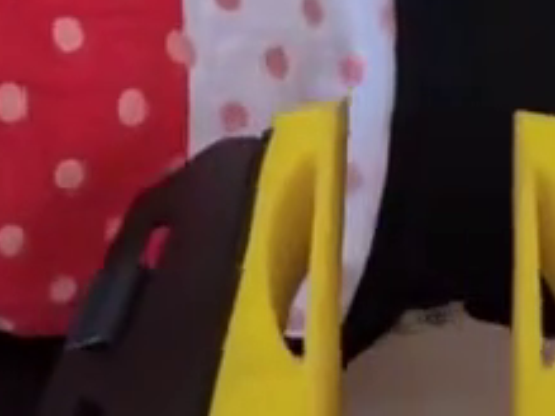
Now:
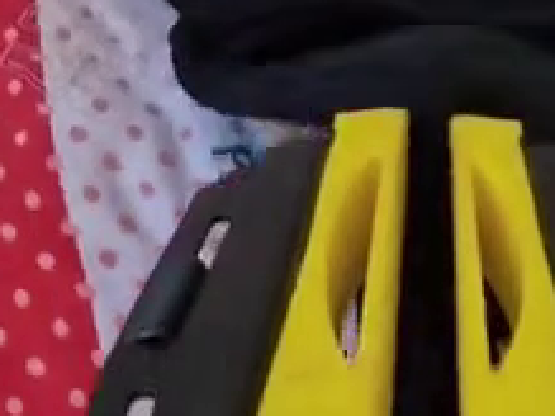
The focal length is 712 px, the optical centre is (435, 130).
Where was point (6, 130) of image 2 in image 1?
out of view
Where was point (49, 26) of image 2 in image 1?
out of view
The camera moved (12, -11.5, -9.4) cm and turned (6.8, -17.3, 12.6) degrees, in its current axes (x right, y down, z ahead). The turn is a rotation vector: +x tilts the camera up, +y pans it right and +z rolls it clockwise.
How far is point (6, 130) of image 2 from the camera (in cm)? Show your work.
In image 1: out of view, so can't triangulate
Depth ≈ 29.3 cm
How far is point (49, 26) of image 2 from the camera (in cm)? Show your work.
In image 1: out of view, so can't triangulate
Depth ≈ 32.5 cm
